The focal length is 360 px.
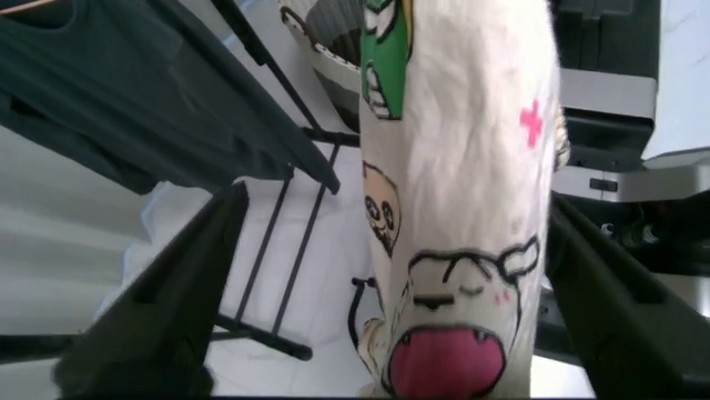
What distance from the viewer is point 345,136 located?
1.301 metres

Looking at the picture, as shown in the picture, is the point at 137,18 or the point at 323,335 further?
the point at 323,335

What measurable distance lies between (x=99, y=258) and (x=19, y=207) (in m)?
0.366

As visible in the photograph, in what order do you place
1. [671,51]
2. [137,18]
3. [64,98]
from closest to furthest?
[137,18]
[64,98]
[671,51]

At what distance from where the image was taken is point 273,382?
43.80 inches

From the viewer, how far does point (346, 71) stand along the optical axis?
861 mm

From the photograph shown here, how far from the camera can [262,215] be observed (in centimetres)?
130.5

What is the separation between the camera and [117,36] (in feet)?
1.551

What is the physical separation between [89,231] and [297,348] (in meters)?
0.812

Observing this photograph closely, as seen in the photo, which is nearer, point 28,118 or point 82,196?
point 28,118

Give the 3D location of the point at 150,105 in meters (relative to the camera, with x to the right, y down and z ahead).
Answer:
(-0.342, -0.162, 0.601)

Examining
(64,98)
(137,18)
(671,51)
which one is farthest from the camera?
(671,51)

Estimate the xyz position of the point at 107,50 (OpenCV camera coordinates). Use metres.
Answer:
(-0.342, -0.209, 0.492)

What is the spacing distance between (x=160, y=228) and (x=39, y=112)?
0.863 m

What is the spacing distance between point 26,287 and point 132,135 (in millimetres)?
822

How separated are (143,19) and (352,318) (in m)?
0.922

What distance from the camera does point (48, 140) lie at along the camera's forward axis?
672mm

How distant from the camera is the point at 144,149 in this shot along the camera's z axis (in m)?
0.724

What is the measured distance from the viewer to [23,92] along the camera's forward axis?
1.816 feet

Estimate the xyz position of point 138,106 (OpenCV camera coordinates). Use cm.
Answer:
(-36.4, -16.1, 60.4)

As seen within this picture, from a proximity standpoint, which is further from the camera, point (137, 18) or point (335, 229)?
point (335, 229)

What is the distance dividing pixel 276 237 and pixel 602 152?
1040 millimetres

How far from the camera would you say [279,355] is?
113.5 cm
